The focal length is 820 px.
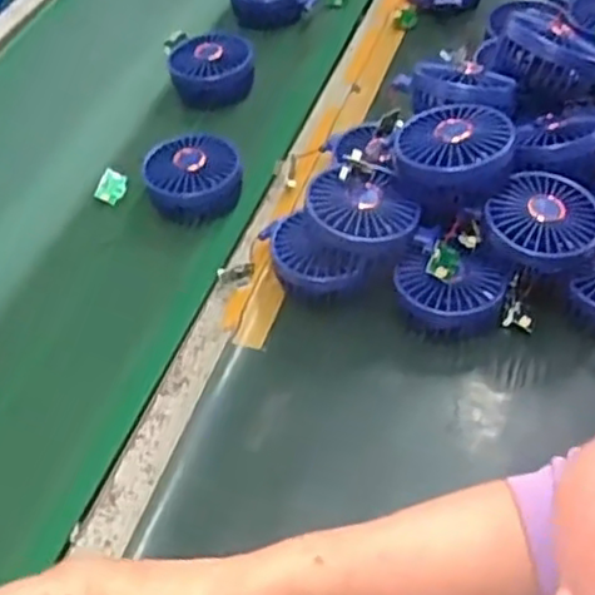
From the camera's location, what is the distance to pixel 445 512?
17.30 inches

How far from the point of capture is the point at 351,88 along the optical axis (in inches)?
34.20

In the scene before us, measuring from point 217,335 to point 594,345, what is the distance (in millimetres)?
294

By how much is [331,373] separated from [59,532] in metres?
0.29

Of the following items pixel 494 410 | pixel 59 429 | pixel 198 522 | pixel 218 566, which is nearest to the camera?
pixel 218 566

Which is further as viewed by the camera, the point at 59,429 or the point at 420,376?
the point at 59,429

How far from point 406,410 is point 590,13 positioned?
0.39m

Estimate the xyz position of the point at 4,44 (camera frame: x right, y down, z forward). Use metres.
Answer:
(-0.331, -0.286, 0.984)

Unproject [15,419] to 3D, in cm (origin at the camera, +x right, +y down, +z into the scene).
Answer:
(-24.6, 10.7, 73.4)

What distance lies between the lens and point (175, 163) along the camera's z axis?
0.75 m

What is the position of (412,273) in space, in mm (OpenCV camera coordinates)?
(88, -18, 621)

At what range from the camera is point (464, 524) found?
1.428ft

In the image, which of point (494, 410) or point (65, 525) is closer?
point (494, 410)

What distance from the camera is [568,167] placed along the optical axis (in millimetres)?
640

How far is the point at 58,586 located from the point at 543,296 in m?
0.43

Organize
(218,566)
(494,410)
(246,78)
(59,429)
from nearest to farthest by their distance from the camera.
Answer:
(218,566) → (494,410) → (59,429) → (246,78)

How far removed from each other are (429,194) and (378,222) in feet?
0.14

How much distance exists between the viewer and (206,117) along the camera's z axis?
90.0 cm

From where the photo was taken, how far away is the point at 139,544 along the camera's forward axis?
1.769 ft

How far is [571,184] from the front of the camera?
2.038 feet

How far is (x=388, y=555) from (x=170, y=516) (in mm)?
189

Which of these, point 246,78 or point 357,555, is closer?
point 357,555

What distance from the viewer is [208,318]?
0.67 metres
